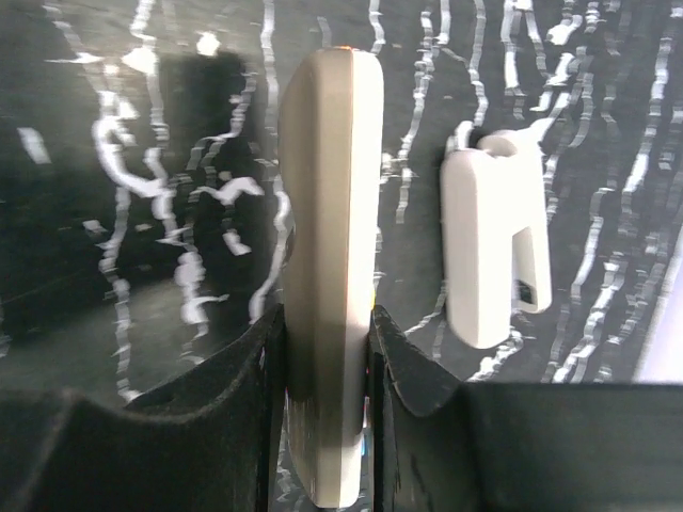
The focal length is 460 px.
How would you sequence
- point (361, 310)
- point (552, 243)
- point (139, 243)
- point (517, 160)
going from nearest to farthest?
point (361, 310) < point (139, 243) < point (517, 160) < point (552, 243)

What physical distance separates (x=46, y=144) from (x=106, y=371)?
0.08 meters

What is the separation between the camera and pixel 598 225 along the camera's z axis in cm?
31.2

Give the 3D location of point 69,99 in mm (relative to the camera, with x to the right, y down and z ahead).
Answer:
(-78, -45, 133)

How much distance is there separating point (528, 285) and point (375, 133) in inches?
7.07

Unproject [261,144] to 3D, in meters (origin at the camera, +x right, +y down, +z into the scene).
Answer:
(-0.029, -0.040, 0.168)

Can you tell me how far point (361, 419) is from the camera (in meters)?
0.12

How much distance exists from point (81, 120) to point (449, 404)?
139 millimetres

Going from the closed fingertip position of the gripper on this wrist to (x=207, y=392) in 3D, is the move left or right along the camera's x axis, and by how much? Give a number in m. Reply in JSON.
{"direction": "left", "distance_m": 0.018}

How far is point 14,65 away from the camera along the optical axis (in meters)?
0.12

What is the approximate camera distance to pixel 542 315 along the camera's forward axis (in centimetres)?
30.9

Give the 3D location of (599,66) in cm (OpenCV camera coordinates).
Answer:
(14.6, -10.7, 25.8)

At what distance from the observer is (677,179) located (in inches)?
13.95

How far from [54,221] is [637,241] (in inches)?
14.95

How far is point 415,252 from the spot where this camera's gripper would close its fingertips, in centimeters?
8.9

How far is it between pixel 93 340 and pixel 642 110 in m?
0.34

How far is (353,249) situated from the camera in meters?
0.10

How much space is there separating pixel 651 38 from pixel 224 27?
26.7cm

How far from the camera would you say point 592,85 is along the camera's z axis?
0.26 meters

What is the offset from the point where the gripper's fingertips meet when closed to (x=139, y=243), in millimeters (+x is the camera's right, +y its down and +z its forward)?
(-63, -23, 7)

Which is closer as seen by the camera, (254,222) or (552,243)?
(254,222)

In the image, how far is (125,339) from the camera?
16.3 centimetres

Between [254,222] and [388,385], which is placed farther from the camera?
[254,222]

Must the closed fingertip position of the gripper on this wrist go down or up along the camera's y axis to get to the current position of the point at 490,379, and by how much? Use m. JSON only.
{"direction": "down", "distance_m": 0.061}

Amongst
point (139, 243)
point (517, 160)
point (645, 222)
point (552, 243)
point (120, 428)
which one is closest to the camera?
point (120, 428)

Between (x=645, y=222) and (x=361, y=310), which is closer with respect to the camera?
(x=361, y=310)

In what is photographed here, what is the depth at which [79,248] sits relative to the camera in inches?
5.77
